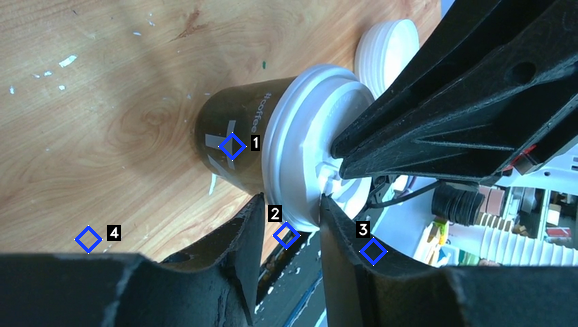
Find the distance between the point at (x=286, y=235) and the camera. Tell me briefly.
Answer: 30.7 cm, roughly.
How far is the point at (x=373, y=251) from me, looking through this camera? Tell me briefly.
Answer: Its depth is about 8.1 cm.
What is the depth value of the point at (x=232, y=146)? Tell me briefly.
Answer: Around 16.1 cm.
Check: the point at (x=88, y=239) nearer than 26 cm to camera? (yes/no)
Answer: yes
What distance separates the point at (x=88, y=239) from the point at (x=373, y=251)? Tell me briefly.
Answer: Around 15.9 cm, point to point.
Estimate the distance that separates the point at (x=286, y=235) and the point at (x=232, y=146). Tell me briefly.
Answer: ~17.0 cm
